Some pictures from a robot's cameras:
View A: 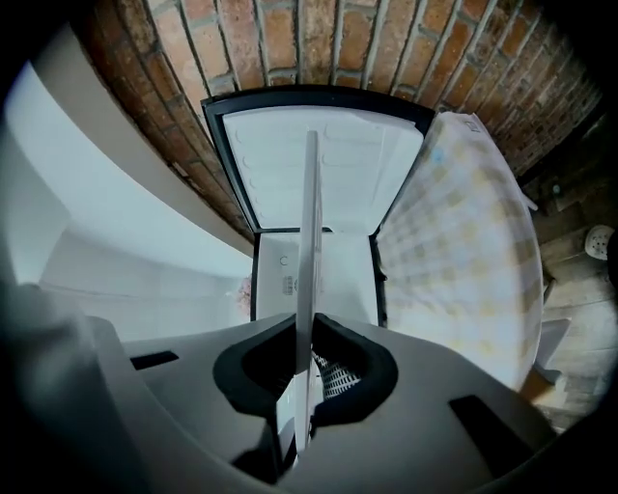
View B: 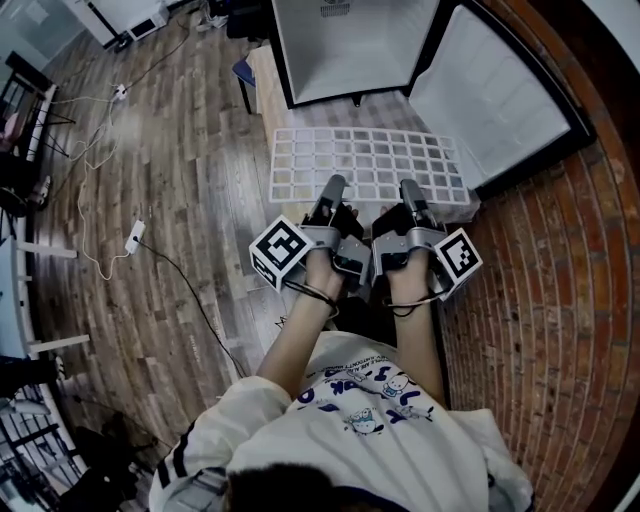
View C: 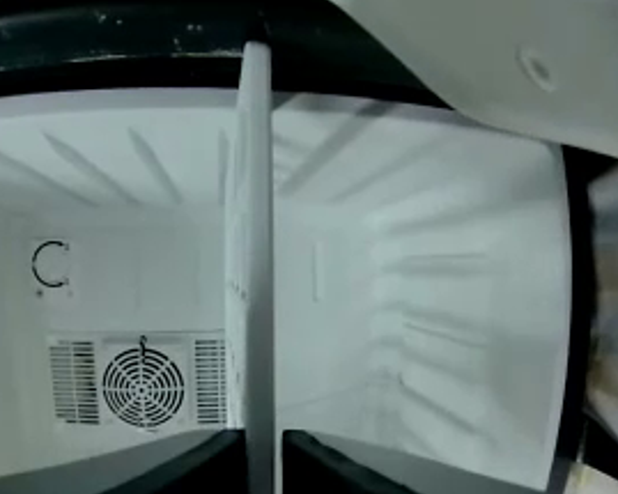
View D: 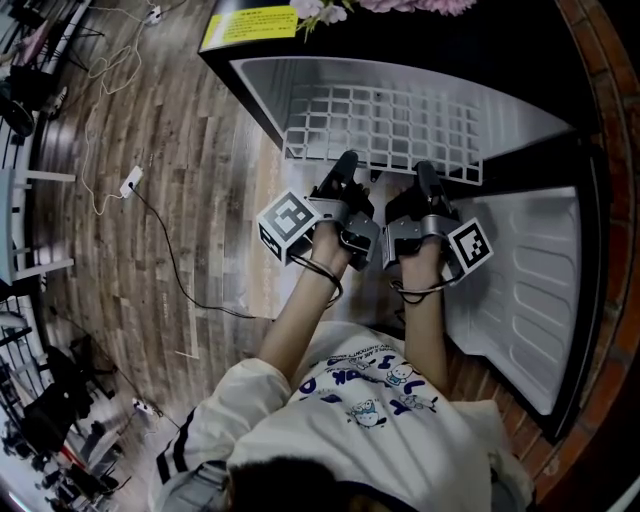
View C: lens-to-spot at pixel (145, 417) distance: 24 centimeters.
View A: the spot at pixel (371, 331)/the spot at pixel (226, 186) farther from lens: The spot at pixel (226, 186).
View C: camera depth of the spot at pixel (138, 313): 25 centimeters.
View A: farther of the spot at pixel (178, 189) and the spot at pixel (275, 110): The spot at pixel (178, 189).
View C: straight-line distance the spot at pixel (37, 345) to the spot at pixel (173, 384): 12 centimeters.
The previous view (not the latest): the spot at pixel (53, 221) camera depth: 23 centimeters.
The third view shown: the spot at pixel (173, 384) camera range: 25 centimeters.
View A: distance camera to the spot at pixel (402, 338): 6 centimeters.
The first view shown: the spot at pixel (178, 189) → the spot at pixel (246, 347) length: 44 centimeters.
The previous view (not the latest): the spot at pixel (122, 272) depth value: 24 centimeters.
